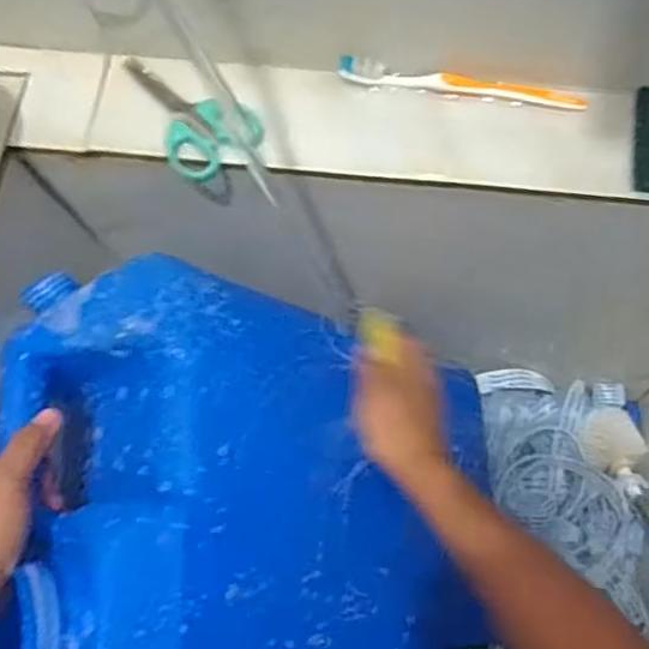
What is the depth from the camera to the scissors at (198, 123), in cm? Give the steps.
Edges: (124, 61), (270, 195)
Physical size across the view ≈ 14.0 cm
Size in pixels = √((270 - 124)² + (195 - 61)²) = 198 px
Focal length ≈ 710 px
Distance from the camera = focal length · physical size / size in pixels = 710 · 14.0 / 198 = 50.2 cm
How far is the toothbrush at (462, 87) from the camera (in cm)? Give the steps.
Edges: (336, 68), (587, 109)
Physical size across the view ≈ 18.1 cm
Size in pixels = √((587 - 336)² + (109 - 68)²) = 254 px
Distance from the camera = focal length · physical size / size in pixels = 710 · 18.1 / 254 = 50.6 cm
